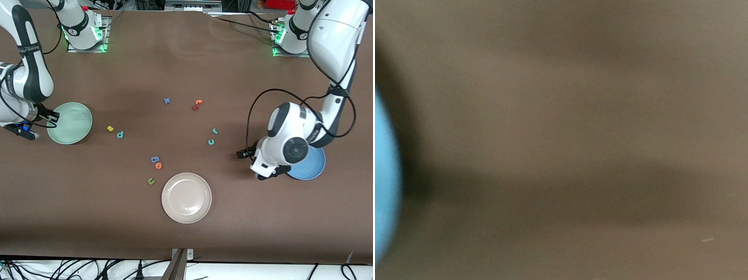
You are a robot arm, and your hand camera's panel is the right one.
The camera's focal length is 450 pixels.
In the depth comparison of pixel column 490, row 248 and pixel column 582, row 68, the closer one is pixel column 582, row 68.
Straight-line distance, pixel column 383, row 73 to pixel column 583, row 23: 97 mm.
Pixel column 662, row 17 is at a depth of 202 mm.
